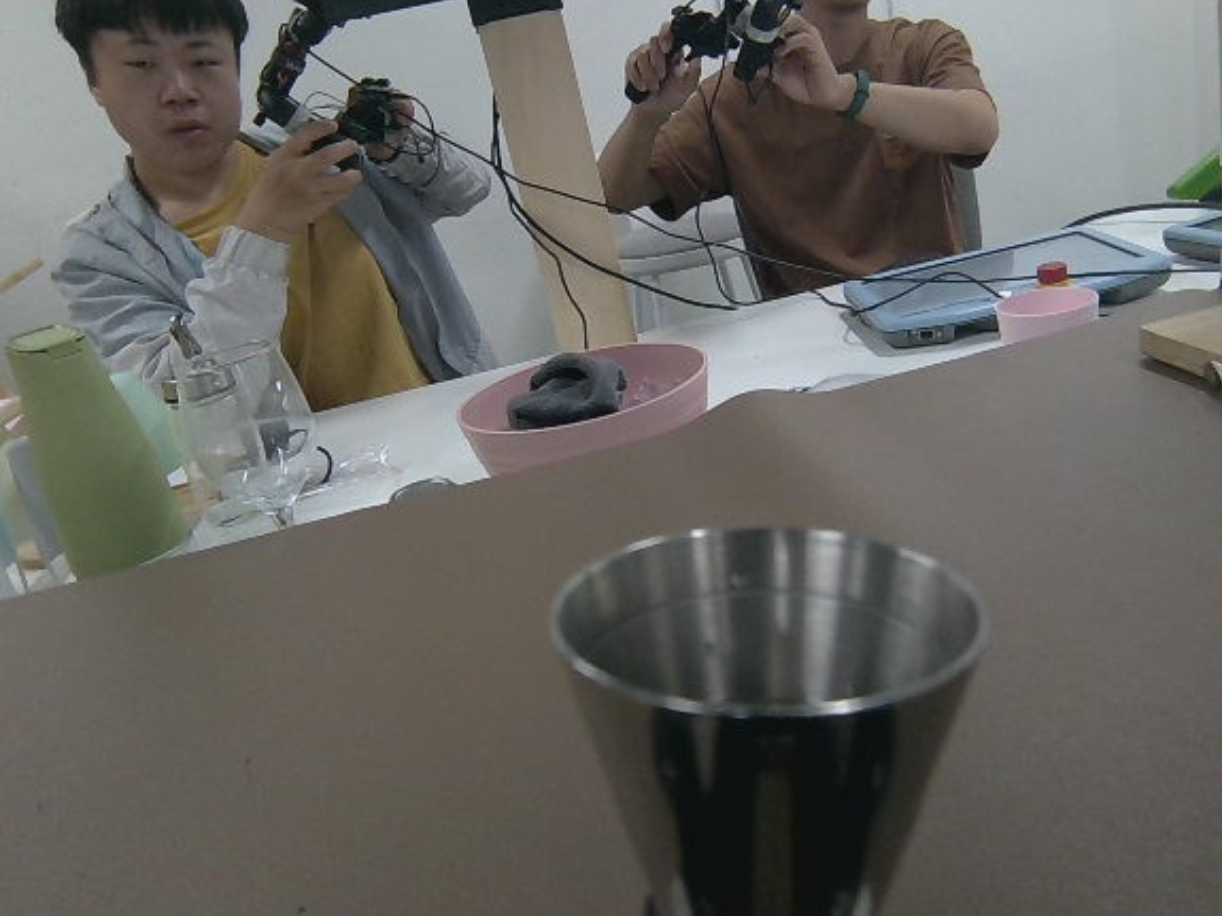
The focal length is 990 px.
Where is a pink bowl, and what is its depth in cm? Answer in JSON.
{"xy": [506, 447], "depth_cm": 68.2}
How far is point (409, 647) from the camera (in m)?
0.417
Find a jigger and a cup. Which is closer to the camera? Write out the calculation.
Jigger: at (757, 740), depth ≈ 16.3 cm
Cup: at (1050, 309), depth ≈ 78.9 cm
Compare the depths: 16.3 < 78.9
Closer: jigger
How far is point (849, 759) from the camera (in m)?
0.166
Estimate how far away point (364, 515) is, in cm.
57.3
